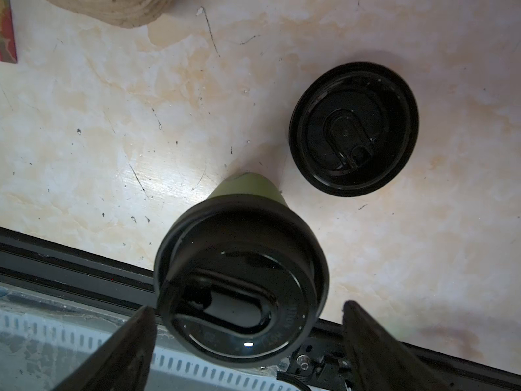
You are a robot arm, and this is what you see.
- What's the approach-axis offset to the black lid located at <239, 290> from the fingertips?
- Approx. 0.7 centimeters.
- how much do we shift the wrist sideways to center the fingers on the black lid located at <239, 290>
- Should be 0.5 centimeters to the left.
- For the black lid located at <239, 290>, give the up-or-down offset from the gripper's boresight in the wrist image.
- Offset is 0.7 centimeters up.
